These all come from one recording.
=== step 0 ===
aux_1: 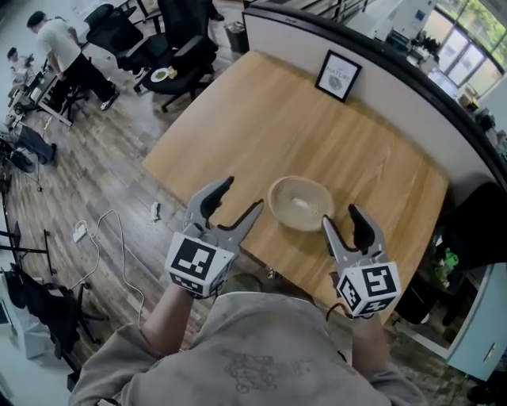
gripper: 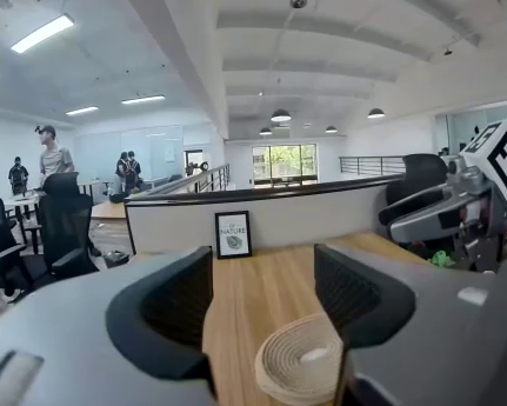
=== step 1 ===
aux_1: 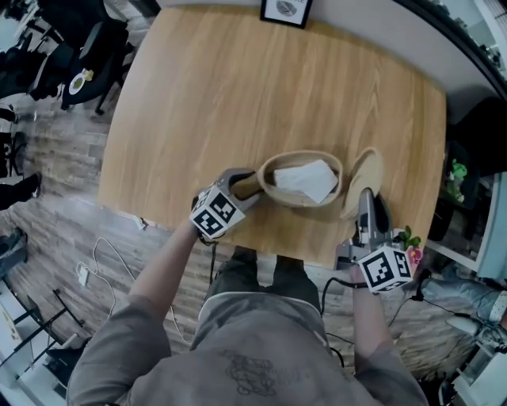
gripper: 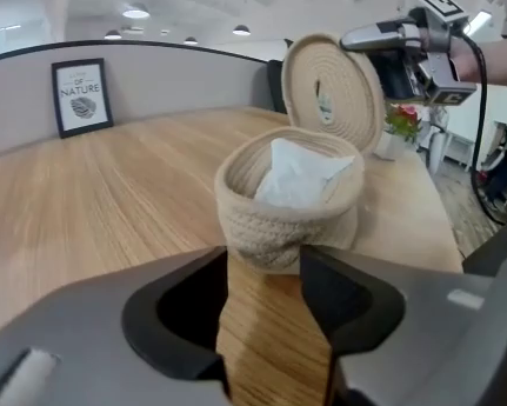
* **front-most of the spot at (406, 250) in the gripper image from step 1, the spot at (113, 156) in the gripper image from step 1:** The spot at (406, 250) in the gripper image from step 1
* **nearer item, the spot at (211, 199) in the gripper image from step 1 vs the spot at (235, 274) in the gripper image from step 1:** The spot at (235, 274) in the gripper image from step 1
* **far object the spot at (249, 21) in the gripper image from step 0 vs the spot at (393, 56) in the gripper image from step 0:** The spot at (393, 56) in the gripper image from step 0
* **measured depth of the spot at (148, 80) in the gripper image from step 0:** 3.83 m
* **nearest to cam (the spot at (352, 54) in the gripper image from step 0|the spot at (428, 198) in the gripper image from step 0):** The spot at (428, 198) in the gripper image from step 0
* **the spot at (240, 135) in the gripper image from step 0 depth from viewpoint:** 5.62 m
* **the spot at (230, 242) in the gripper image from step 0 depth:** 0.80 m
